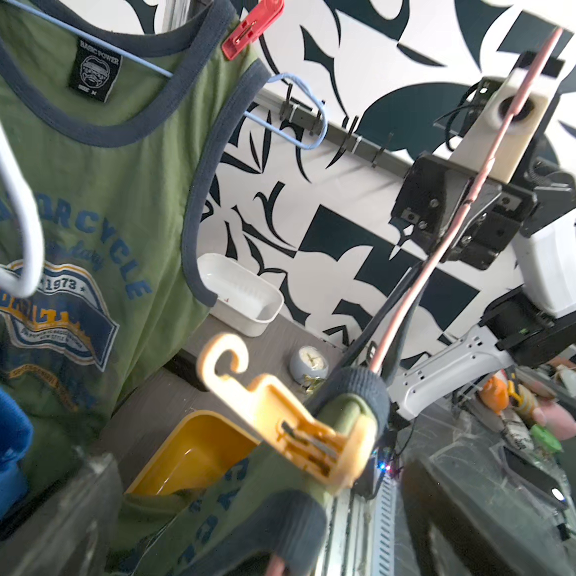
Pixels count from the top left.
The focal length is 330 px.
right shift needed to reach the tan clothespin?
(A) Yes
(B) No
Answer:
A
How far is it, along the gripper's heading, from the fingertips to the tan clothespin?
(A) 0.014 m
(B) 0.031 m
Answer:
A
